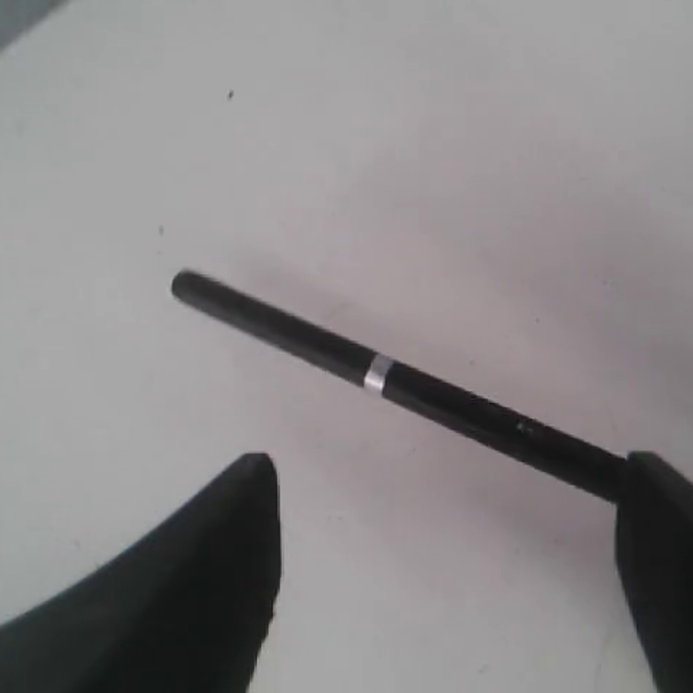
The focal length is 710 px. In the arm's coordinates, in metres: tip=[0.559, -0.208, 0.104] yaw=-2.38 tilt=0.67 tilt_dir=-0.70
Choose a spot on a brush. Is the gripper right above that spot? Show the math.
Brush: pixel (443, 400)
Spot straight below the gripper: (469, 516)
Offset right in the image ≈ -0.004 m
Offset up in the image ≈ 0.026 m
Image right, in the arm's axes = (cos(yaw), sin(yaw)) = (cos(-2.38), sin(-2.38)) = (-0.724, -0.690)
Image up, in the arm's axes = (-sin(yaw), cos(yaw)) = (0.690, -0.724)
Move = offset right × image right + offset up × image up = -0.004 × (-0.724, -0.690) + 0.026 × (0.690, -0.724) = (0.021, -0.016) m
Target = tip + move = (0.559, -0.208) + (0.021, -0.016) = (0.580, -0.224) m
Distance to move = √(0.021² + (-0.016)²) = 0.026 m
Lined up (within 0.02 m)? 0.026 ≥ 0.02, so no
